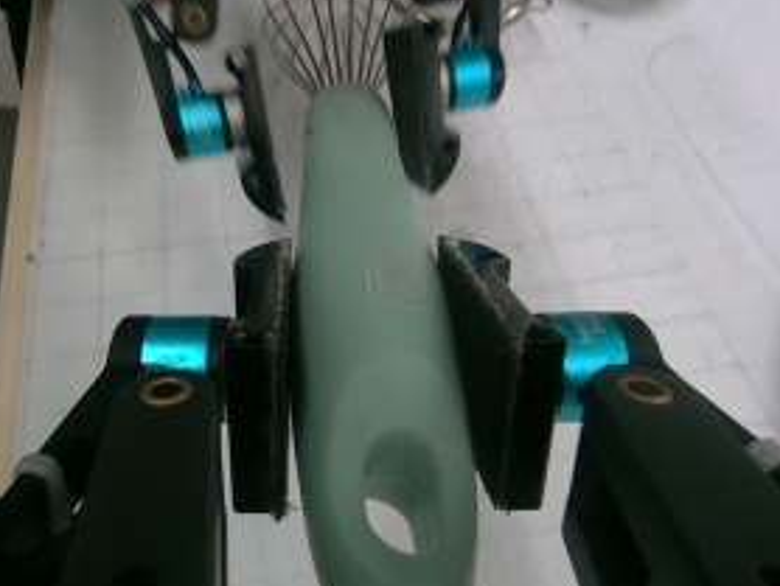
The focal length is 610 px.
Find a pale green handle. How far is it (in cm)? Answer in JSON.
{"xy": [380, 427], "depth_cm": 7.4}
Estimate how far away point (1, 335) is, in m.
0.215
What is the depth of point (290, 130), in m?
0.259
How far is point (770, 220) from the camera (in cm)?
23.5
